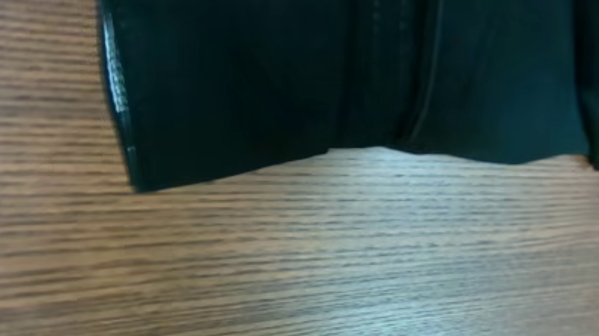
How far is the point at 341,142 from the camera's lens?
134 mm

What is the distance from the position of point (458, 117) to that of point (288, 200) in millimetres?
60

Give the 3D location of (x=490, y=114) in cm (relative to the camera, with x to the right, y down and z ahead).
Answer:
(6.2, -1.7, 15.5)

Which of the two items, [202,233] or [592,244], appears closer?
[202,233]

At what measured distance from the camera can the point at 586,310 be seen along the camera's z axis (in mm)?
251

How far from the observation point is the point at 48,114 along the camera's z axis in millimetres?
127

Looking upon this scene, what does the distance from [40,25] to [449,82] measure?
109 mm

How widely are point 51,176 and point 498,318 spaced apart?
0.197 meters

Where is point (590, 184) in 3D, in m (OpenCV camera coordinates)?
(0.144, 0.008, 0.232)

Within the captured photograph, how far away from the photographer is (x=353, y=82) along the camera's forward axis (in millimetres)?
126

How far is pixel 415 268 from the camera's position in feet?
0.628

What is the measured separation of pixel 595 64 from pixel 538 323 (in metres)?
0.134

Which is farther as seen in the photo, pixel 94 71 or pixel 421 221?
pixel 421 221

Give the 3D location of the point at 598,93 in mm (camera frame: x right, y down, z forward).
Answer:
(113, -28, 180)

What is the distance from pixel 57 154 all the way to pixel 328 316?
106 mm

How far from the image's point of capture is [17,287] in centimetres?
13.0

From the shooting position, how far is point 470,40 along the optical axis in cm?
14.0

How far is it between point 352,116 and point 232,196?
0.157 ft

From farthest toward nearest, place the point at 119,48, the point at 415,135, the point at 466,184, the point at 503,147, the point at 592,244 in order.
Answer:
1. the point at 592,244
2. the point at 466,184
3. the point at 503,147
4. the point at 415,135
5. the point at 119,48

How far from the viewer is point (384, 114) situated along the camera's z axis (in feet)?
0.441

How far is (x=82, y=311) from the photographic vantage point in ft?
0.453

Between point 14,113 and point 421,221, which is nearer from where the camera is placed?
point 14,113

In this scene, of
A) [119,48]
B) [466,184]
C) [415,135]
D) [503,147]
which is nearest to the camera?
[119,48]
